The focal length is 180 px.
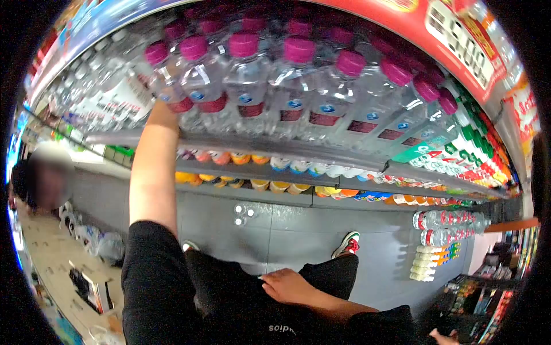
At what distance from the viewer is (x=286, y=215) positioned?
1.10 meters

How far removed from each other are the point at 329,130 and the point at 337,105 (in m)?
0.08

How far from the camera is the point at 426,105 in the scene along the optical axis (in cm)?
15.5

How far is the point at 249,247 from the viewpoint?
104.3cm

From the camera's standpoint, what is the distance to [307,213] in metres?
1.12

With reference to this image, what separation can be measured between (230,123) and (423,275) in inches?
65.70

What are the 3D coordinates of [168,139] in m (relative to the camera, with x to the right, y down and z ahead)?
(-0.182, -0.065, 0.254)

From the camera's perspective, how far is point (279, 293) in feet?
1.13

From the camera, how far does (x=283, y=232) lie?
1.08 metres

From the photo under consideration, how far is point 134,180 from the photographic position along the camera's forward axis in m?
0.20

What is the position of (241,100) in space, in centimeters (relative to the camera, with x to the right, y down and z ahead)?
(-4.4, -9.9, 20.8)

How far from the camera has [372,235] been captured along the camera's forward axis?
1.17m

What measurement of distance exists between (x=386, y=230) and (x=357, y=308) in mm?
1109

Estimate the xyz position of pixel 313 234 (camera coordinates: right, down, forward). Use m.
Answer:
(0.241, 0.373, 1.102)

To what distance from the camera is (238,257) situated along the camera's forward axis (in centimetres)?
101.7
